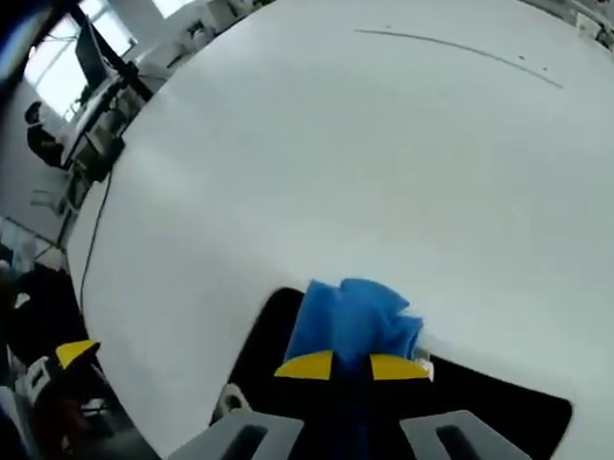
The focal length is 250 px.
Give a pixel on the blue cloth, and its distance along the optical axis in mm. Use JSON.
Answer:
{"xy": [354, 316], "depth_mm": 105}

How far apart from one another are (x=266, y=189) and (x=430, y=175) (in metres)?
0.126

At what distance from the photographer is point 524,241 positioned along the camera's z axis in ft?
0.379

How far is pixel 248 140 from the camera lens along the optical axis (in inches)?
9.06

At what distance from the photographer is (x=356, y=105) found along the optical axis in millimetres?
204

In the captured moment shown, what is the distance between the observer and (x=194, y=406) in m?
0.146

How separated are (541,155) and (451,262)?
0.448ft

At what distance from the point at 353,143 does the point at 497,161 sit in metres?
0.118

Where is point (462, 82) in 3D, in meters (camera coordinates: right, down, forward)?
(0.153, -0.157, 0.181)

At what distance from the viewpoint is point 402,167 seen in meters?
0.165

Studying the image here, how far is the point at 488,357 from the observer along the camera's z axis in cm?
10.0

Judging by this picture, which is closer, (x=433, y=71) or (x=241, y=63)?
(x=433, y=71)

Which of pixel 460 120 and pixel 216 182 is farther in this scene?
pixel 216 182

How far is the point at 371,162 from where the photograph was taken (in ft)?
0.572

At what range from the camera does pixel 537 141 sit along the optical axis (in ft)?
0.438

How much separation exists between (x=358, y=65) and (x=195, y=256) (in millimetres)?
261

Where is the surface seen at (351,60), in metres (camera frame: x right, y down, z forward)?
(0.046, -0.205, 0.241)

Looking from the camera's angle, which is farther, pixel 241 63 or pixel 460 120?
pixel 241 63

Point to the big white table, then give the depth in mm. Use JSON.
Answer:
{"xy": [418, 155], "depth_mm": 164}
